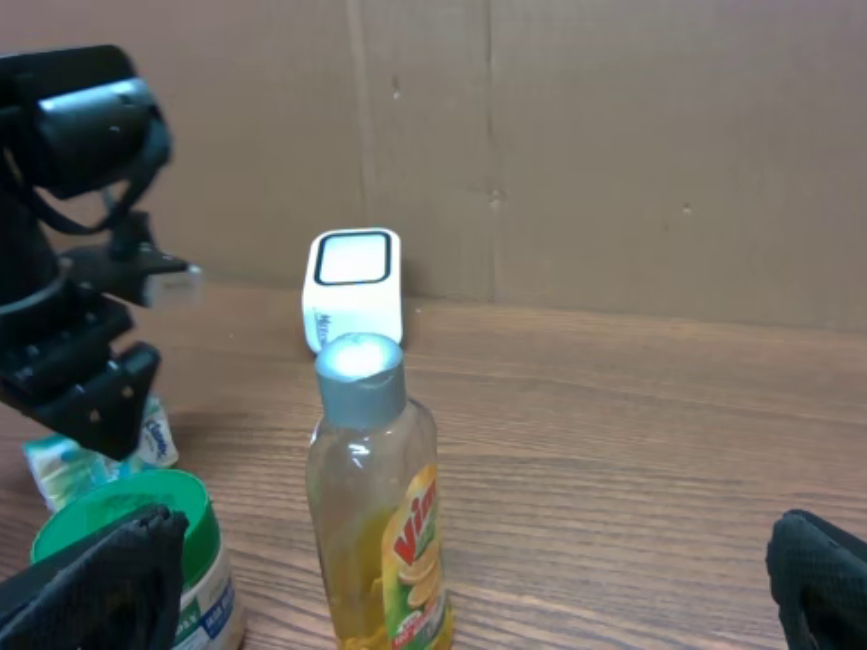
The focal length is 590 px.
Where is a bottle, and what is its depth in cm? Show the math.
Pixel: (372, 472)
Opposite edges: (309, 499), (435, 488)
Size in pixels = √((435 − 309)² + (499 − 488)²) = 126 px
Actual size ≈ 4.7 cm
Distance = focal length × actual size ÷ size in pixels = 590 × 4.7 ÷ 126 = 22.0 cm
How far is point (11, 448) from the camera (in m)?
0.431
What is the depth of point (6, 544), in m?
0.345
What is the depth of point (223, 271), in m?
0.757
